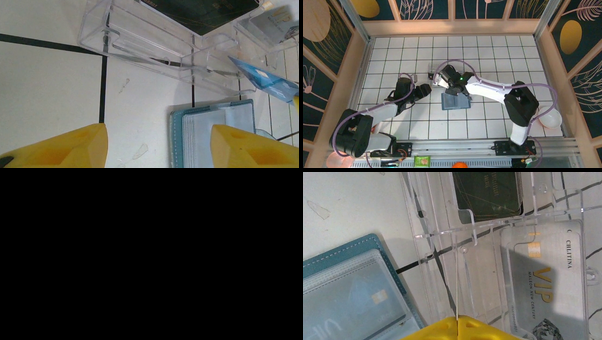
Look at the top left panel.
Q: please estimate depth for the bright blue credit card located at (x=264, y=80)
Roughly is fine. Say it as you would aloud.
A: One hundred seventy-nine millimetres
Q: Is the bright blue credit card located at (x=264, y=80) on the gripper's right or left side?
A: Right
